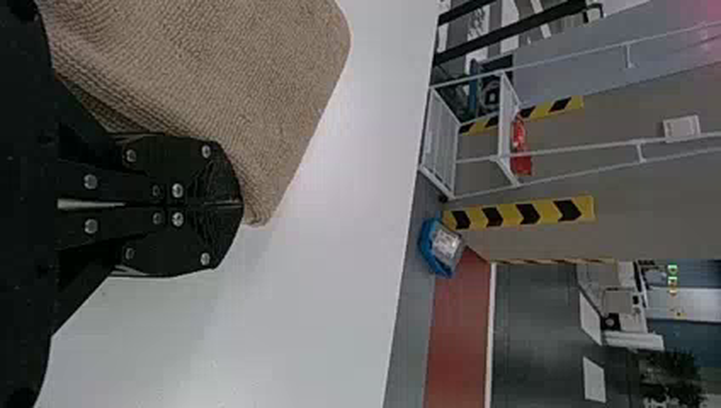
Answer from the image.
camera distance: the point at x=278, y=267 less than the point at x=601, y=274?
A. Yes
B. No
A
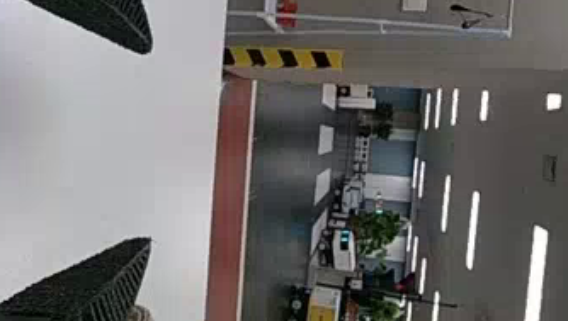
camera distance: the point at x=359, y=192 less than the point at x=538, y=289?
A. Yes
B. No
B
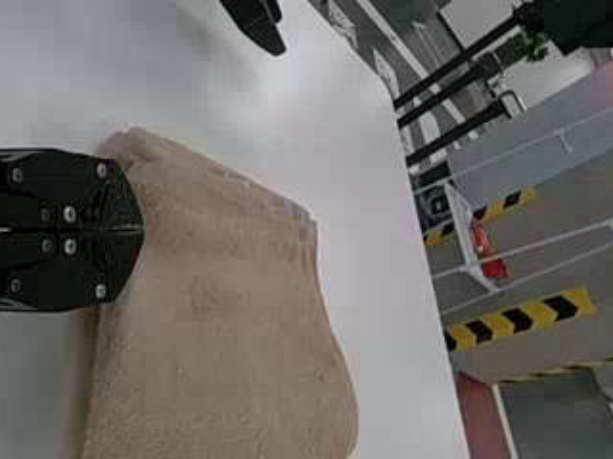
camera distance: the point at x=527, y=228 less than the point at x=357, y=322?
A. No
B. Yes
A
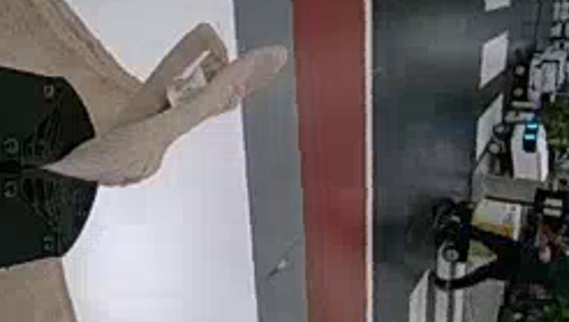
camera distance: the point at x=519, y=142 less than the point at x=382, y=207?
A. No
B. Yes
A
